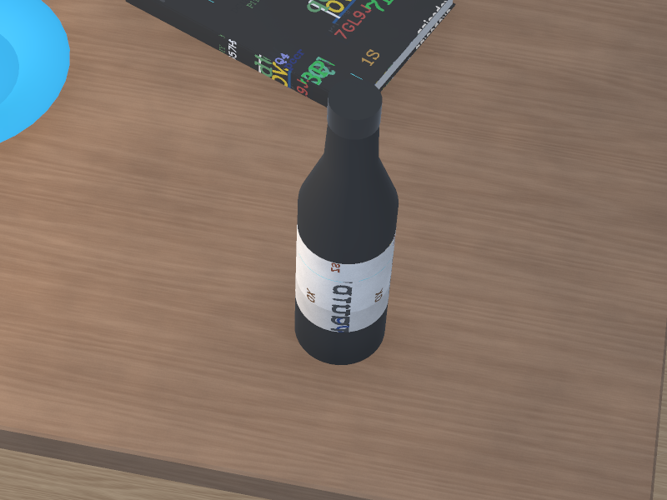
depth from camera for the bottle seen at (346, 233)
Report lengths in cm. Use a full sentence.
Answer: The bottle seen at (346, 233) is at a depth of 97.6 cm.
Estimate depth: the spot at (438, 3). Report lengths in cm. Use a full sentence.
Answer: The spot at (438, 3) lies at roughly 125.7 cm from the camera.
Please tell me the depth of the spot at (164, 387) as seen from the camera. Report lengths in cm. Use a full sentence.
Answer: The camera is separated from the spot at (164, 387) by 107.8 cm.
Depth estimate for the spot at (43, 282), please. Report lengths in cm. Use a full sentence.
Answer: As far as I can tell, the spot at (43, 282) is 112.2 cm from the camera.
